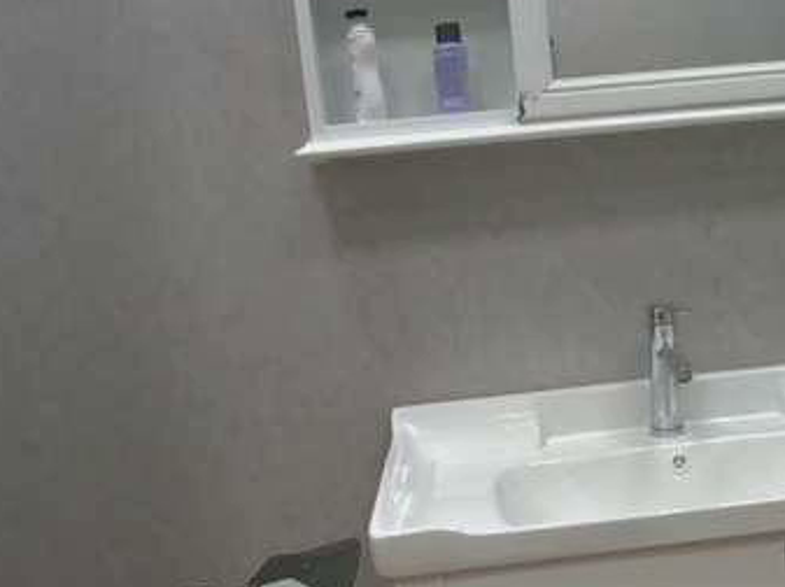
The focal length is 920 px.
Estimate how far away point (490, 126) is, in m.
1.148
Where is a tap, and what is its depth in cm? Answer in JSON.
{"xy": [672, 369], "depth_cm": 123.5}
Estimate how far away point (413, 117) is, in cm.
122.2
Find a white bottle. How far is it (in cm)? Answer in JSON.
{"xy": [371, 105], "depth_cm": 115.4}
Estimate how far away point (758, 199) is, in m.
1.292
